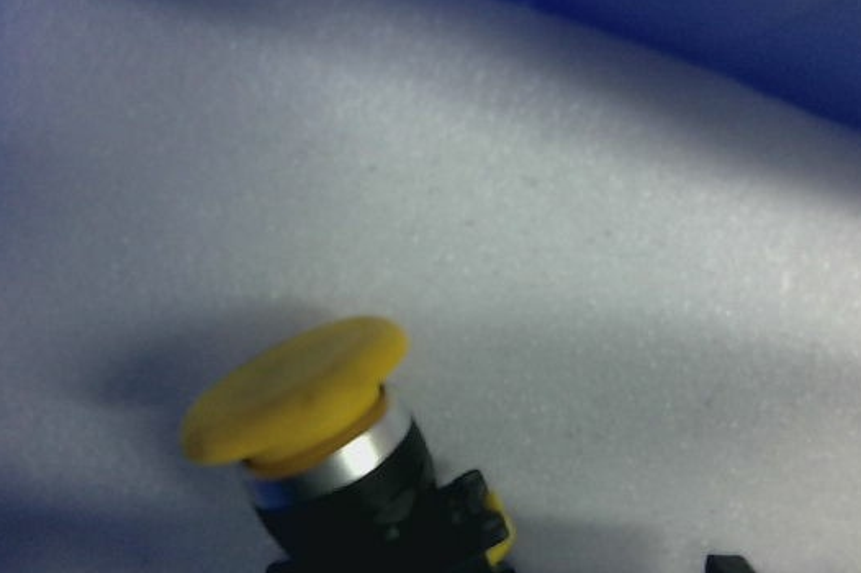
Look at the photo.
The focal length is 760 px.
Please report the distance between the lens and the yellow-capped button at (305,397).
approximately 11.5 centimeters

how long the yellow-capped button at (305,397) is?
approximately 4.3 centimeters

